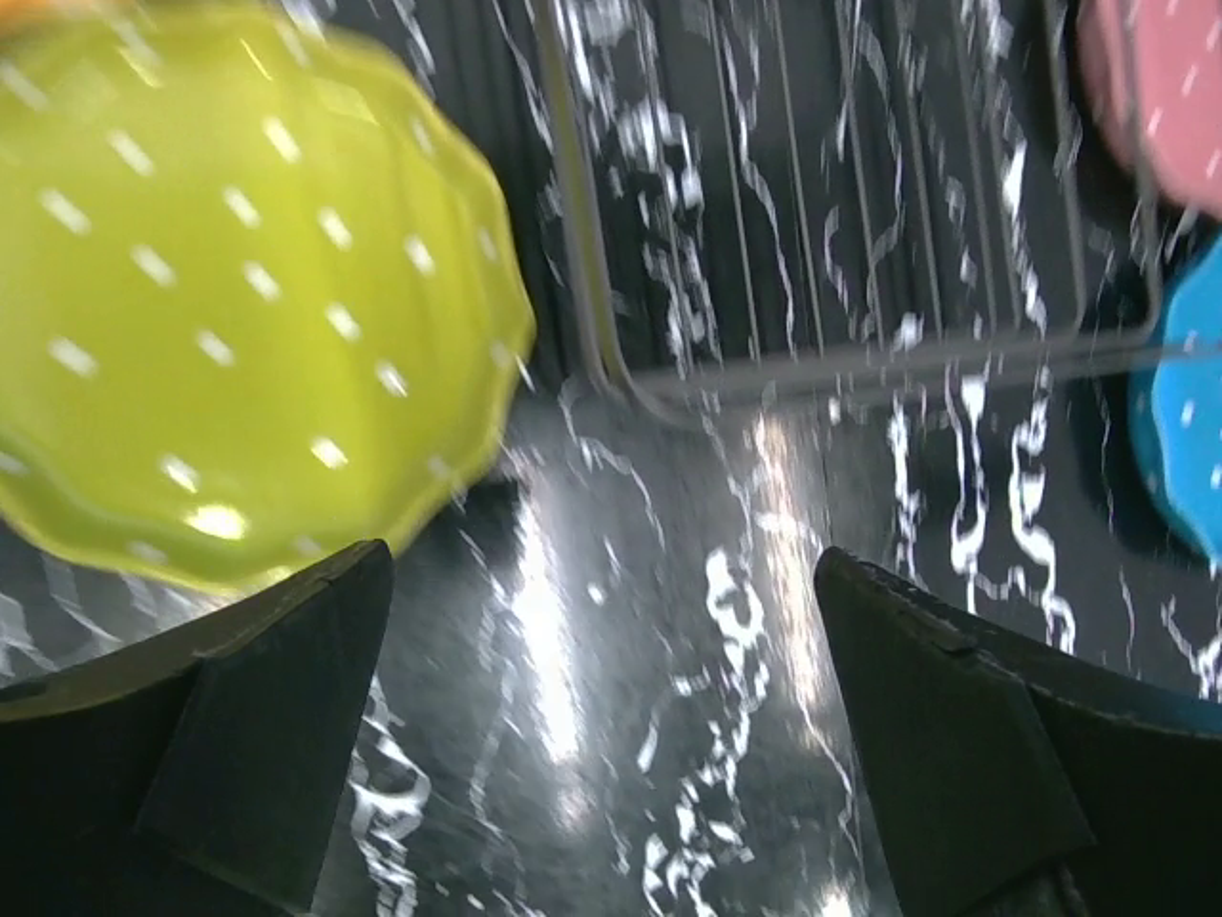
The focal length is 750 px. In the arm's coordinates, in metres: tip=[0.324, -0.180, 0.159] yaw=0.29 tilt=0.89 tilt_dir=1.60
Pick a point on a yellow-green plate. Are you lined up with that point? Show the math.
Yellow-green plate: pixel (270, 323)
Going straight down, the gripper lands at: (487, 507)
Offset right in the picture ≈ -0.080 m
Offset up in the picture ≈ 0.065 m
Picture right, in the arm's axes = (cos(yaw), sin(yaw)) = (cos(0.29), sin(0.29)) = (0.958, 0.286)
Picture up, in the arm's axes = (-sin(yaw), cos(yaw)) = (-0.286, 0.958)
Move = offset right × picture right + offset up × picture up = -0.080 × (0.958, 0.286) + 0.065 × (-0.286, 0.958) = (-0.095, 0.039) m
Goal = tip + move = (0.324, -0.180) + (-0.095, 0.039) = (0.229, -0.141) m
Length of the move = √((-0.095)² + 0.039²) = 0.103 m
Lined up (within 0.02 m)? 0.103 ≥ 0.02, so no
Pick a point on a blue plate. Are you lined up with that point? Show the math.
Blue plate: pixel (1173, 396)
Going straight down, the gripper lands at: (487, 507)
Offset right in the picture ≈ 0.356 m
Offset up in the picture ≈ 0.058 m
Picture right, in the arm's axes = (cos(yaw), sin(yaw)) = (cos(0.29), sin(0.29)) = (0.958, 0.286)
Picture up, in the arm's axes = (-sin(yaw), cos(yaw)) = (-0.286, 0.958)
Move = offset right × picture right + offset up × picture up = 0.356 × (0.958, 0.286) + 0.058 × (-0.286, 0.958) = (0.324, 0.157) m
Goal = tip + move = (0.324, -0.180) + (0.324, 0.157) = (0.648, -0.023) m
Length of the move = √(0.324² + 0.157²) = 0.360 m
Lined up (within 0.02 m)? 0.360 ≥ 0.02, so no
